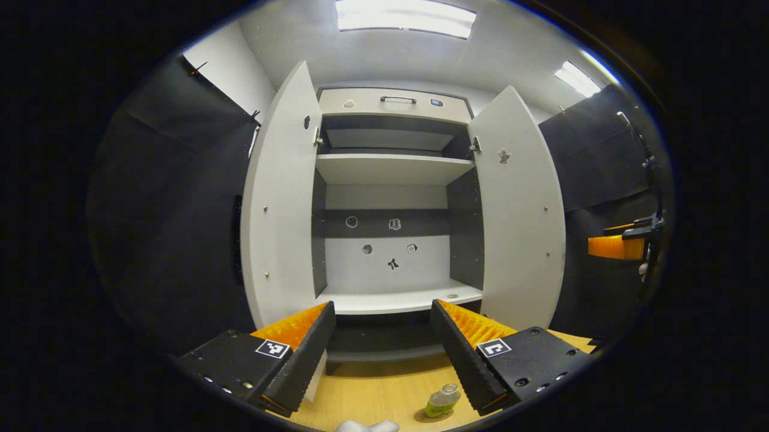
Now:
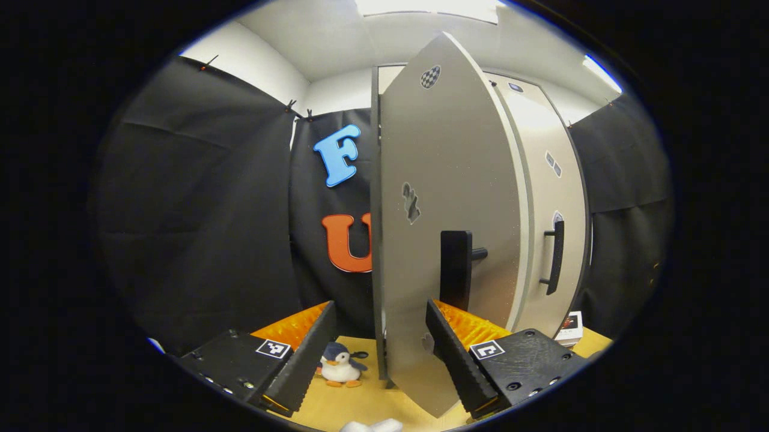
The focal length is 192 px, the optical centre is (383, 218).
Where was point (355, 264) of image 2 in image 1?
hidden
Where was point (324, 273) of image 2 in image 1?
hidden
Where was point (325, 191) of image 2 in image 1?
hidden
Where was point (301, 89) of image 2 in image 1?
[267, 99]
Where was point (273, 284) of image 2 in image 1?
[224, 277]
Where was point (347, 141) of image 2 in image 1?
hidden
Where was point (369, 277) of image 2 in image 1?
hidden
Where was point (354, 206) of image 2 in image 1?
hidden
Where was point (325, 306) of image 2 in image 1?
on the gripper
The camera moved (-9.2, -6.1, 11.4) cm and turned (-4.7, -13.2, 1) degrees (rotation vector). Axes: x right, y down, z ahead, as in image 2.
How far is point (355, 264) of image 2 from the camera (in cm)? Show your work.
Match in image 1: hidden, so can't triangulate
Estimated depth ≈ 90.3 cm
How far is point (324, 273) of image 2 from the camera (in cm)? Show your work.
Match in image 1: hidden, so can't triangulate
Estimated depth ≈ 90.8 cm
